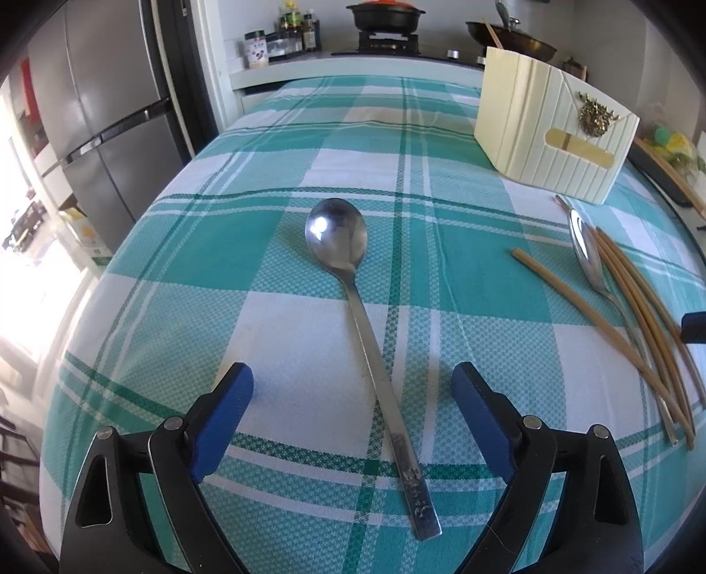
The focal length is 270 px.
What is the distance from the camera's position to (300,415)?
10.7cm

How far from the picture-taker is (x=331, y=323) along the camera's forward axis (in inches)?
5.24

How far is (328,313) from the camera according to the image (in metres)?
0.14

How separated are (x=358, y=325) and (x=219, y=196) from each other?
0.17 metres

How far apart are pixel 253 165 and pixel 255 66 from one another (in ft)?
1.84

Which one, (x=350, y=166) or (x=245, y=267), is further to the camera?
(x=350, y=166)

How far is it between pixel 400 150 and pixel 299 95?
32.4cm

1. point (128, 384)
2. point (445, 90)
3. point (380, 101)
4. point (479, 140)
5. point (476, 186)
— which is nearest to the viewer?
point (128, 384)

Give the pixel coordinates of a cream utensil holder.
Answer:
[556, 132]

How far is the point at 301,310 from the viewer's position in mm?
138

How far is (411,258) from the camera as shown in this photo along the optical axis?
15.6cm

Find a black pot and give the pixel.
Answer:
(384, 17)

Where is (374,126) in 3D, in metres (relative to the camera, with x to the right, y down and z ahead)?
(0.028, -0.199, 0.283)

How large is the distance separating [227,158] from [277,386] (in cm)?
25.5

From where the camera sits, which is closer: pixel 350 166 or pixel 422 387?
pixel 422 387

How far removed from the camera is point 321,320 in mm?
134

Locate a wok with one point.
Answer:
[512, 35]

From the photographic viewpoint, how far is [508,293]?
140mm

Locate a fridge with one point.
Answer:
(102, 110)

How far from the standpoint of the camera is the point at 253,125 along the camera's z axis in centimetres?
32.0

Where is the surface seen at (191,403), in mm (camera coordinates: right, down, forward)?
(-78, 54, 108)

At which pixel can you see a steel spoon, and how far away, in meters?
(353,309), 0.137 meters
